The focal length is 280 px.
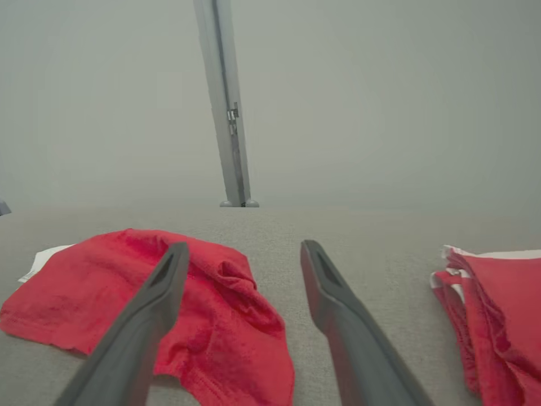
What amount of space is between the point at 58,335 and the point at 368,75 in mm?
673

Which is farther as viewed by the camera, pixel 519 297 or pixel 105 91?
pixel 105 91

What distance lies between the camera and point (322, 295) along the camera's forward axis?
82mm

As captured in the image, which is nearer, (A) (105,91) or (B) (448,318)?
(B) (448,318)

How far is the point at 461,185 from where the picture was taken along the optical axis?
0.678m

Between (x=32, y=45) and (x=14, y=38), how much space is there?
57mm

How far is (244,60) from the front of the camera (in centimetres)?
64.1

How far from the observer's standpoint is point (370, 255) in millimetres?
344

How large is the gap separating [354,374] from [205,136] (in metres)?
0.726

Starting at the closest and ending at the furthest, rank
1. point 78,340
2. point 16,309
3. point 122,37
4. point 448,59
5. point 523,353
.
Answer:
point 523,353
point 78,340
point 16,309
point 448,59
point 122,37

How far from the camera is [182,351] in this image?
0.199 meters

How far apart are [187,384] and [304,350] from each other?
0.098 meters

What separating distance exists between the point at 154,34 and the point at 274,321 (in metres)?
0.687

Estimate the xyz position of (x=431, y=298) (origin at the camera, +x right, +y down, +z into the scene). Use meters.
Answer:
(0.154, 0.092, 0.278)

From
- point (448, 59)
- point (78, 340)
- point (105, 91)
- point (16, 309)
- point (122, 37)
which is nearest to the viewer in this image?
point (78, 340)

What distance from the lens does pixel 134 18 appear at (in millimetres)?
625

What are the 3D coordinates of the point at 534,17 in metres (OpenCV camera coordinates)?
(0.454, -0.320, 0.523)

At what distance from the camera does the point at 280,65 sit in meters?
0.635

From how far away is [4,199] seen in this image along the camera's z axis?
979mm

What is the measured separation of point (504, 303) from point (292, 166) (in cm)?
55.9

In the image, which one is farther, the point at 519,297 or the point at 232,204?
the point at 232,204

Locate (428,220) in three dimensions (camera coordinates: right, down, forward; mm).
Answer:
(224, 26, 423)

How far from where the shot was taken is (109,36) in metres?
0.651
